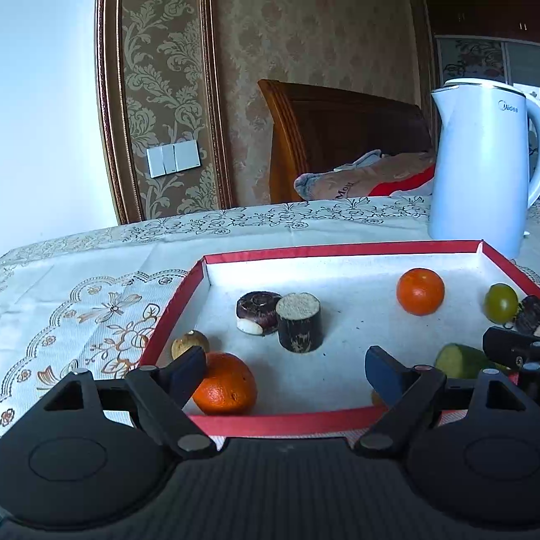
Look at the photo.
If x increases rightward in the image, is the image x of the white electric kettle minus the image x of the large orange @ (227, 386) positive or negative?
positive
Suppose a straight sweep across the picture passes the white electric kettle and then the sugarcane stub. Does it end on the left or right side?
left
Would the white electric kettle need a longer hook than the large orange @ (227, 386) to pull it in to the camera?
yes
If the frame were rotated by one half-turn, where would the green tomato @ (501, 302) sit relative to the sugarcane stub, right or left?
left
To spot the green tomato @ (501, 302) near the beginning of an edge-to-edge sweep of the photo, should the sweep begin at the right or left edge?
right
